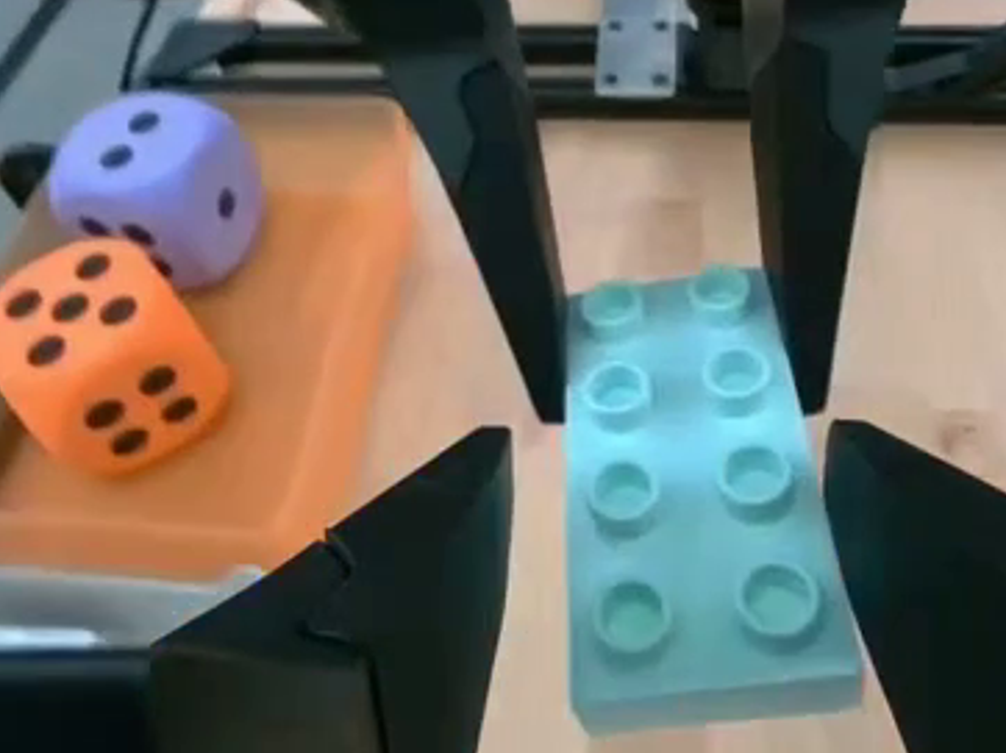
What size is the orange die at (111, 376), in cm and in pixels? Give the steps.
True size ≈ 10.7 cm
Opposite edges: (34, 263), (165, 455)
Size in the image = √((165 - 34)² + (455 - 263)²) = 232 px
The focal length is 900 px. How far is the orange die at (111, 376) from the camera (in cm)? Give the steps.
Depth = focal length · true size / size in the image = 900 · 10.7 / 232 = 41.5 cm
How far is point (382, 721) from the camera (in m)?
0.062
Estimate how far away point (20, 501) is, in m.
0.424
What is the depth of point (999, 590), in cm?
6.8
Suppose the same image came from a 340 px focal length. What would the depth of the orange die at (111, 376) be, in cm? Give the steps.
Depth = focal length · true size / size in the image = 340 · 10.7 / 232 = 15.7 cm
